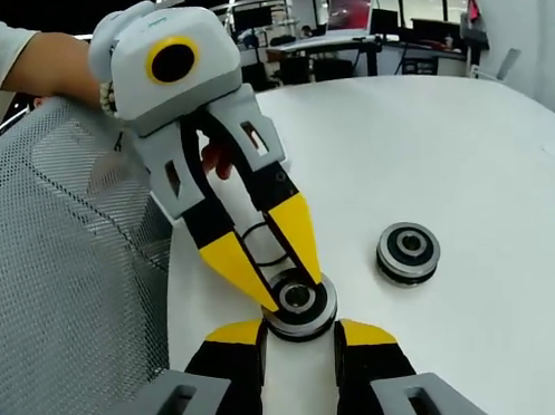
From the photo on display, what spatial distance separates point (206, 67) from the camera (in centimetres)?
9.4

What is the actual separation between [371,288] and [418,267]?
0.032 metres

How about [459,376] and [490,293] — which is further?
[490,293]

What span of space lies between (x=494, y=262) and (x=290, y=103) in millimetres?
410

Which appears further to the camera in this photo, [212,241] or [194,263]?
[194,263]

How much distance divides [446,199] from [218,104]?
0.199 meters

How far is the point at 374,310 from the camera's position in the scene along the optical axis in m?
0.121

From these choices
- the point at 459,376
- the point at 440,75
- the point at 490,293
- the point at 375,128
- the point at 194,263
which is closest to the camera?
the point at 459,376

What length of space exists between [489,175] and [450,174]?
5.7 cm

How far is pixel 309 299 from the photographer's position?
117 millimetres

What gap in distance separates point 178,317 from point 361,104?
40.9 centimetres

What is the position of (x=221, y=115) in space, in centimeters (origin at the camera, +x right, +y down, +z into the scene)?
(-3.3, -5.2, 12.6)

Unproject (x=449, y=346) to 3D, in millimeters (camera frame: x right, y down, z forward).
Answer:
(95, 81, 90)

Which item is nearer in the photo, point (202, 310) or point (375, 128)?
point (202, 310)

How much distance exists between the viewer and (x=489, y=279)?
10.9 cm

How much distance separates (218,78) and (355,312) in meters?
0.148

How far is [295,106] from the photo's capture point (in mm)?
399

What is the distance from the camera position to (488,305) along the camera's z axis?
0.097 meters

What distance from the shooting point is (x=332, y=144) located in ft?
0.892

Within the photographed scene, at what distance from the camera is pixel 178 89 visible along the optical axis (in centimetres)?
9.4

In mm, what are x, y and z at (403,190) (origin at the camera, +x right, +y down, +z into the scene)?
(114, -16, 192)

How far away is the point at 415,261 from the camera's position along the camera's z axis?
119 millimetres

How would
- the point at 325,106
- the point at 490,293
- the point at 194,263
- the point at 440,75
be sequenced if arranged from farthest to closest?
the point at 440,75
the point at 325,106
the point at 194,263
the point at 490,293
